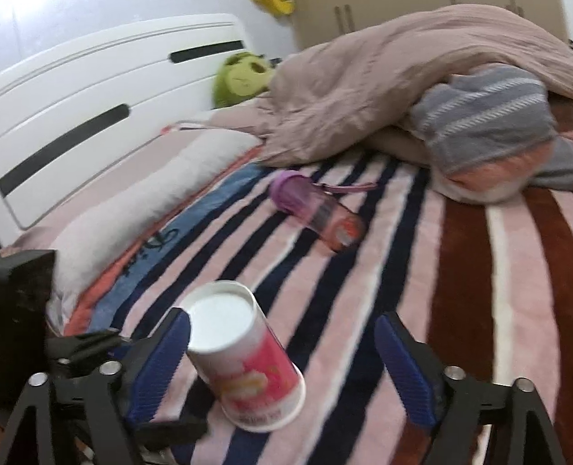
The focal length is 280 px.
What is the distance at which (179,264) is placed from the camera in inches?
16.13

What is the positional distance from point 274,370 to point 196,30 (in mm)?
1367

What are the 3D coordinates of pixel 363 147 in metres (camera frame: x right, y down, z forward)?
(0.191, -0.211, 0.646)

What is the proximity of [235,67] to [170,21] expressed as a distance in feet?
1.259

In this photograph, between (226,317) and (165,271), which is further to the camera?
(165,271)

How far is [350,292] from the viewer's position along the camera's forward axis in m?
0.299

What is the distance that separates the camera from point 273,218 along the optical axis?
1.509ft

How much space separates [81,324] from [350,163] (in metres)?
0.610

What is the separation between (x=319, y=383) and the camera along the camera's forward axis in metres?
0.224

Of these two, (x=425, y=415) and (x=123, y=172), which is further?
(x=123, y=172)

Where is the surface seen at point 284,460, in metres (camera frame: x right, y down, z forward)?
(0.000, 0.187, 0.172)

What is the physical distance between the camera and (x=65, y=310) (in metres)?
0.317

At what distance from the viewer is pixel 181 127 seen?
0.840 m

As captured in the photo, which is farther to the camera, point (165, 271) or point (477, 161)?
point (165, 271)

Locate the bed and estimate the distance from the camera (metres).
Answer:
(506,293), 0.224 metres

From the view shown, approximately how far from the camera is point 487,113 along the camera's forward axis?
0.304 metres

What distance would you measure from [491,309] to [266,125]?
2.330 ft

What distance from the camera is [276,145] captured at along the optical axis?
622mm
